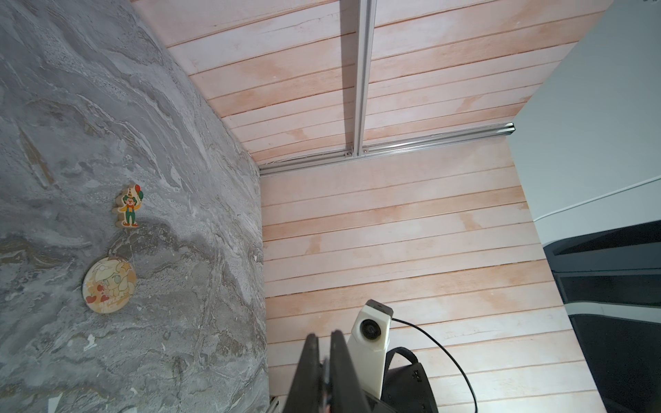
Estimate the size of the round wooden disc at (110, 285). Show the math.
Physical size ≈ 5.2 cm
Opposite edges: (88, 271), (129, 298)
Size in the image = √((129 - 88)² + (298 - 271)²) = 49 px
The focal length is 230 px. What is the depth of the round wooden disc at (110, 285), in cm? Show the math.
Depth = focal length × physical size / size in the image = 230 × 5.2 / 49 = 24.4 cm
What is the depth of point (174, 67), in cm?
43.3
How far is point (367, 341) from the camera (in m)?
0.24
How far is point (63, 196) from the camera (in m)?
0.23
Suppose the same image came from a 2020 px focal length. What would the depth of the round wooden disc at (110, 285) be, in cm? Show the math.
Depth = focal length × physical size / size in the image = 2020 × 5.2 / 49 = 214.4 cm
